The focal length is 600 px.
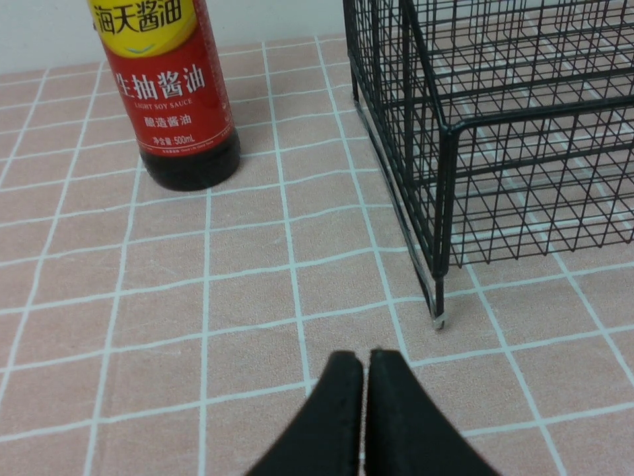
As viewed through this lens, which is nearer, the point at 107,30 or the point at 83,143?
the point at 107,30

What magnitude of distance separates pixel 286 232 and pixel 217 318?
0.259 ft

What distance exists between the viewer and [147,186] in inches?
17.44

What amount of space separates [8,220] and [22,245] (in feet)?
0.11

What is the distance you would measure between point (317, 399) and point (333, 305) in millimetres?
247

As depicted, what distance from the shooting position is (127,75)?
0.38 metres

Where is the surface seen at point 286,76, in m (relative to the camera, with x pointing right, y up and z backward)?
(-0.027, 0.148, -0.552)

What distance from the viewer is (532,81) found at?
1.574 ft

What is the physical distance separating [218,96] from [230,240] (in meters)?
0.10

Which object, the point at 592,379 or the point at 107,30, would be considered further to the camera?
the point at 107,30

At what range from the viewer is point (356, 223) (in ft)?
1.28

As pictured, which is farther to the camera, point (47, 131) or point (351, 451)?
point (47, 131)

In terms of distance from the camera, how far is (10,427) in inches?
11.89

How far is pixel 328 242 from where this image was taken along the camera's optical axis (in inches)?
14.93

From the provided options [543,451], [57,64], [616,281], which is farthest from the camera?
[57,64]

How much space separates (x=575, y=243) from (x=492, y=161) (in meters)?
0.10

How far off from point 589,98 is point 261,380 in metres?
0.35

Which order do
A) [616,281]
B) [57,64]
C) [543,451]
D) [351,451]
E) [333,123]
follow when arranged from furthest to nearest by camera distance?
1. [57,64]
2. [333,123]
3. [616,281]
4. [543,451]
5. [351,451]

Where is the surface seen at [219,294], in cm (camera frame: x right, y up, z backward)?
(-5.7, -3.3, -35.5)

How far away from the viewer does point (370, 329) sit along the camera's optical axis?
32.4 centimetres

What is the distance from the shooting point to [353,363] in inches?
4.18

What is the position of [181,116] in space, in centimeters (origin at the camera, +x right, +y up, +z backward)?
(-8.8, 7.9, -39.8)

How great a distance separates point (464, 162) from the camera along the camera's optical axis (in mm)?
425
